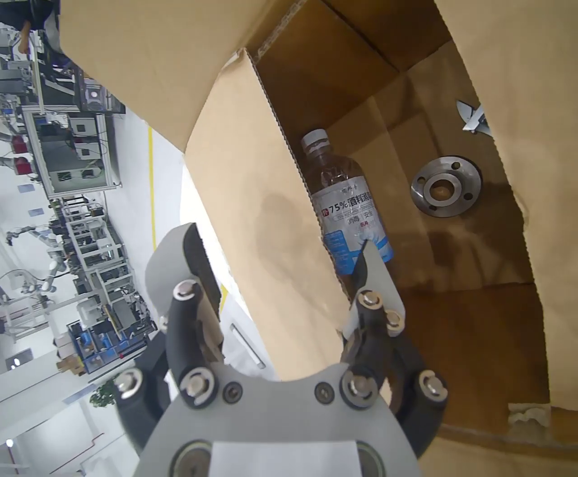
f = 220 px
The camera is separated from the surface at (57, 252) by 383 centimeters.
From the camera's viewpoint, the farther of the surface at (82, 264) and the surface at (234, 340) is the surface at (82, 264).
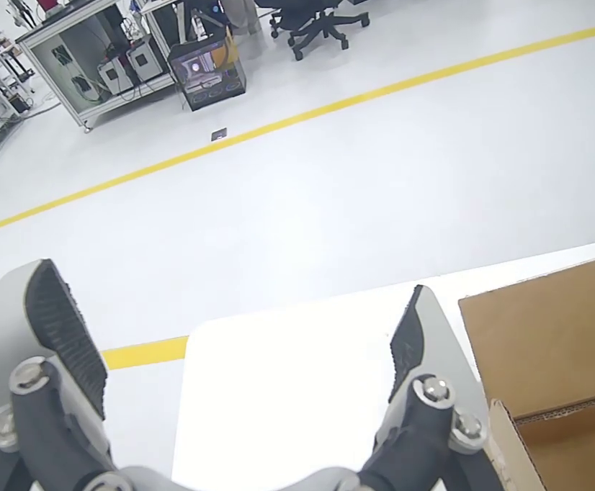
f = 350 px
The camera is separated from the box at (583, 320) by 33 centimeters.
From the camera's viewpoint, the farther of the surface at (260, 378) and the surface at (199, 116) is the surface at (199, 116).
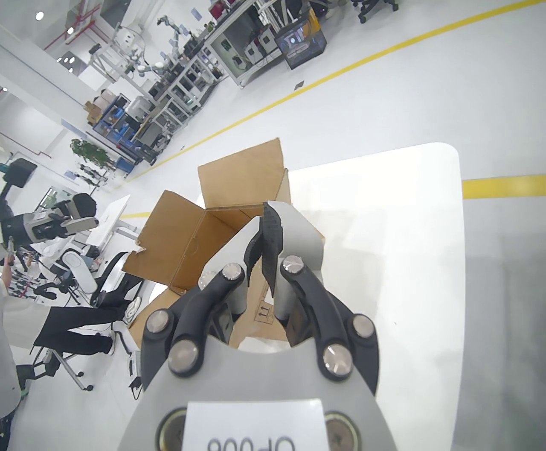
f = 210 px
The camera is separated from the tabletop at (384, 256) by 38 centimeters.
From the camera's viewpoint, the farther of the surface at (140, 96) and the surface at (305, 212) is the surface at (140, 96).
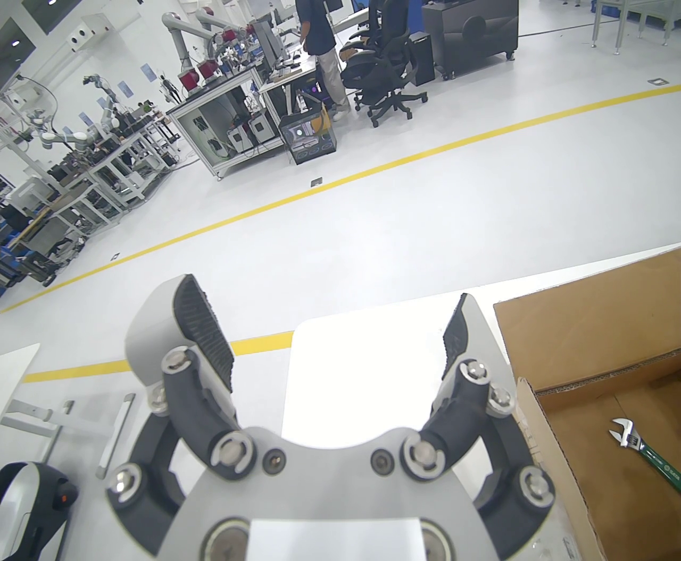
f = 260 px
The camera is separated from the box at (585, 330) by 29 centimeters.
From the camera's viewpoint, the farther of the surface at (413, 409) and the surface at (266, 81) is the surface at (266, 81).
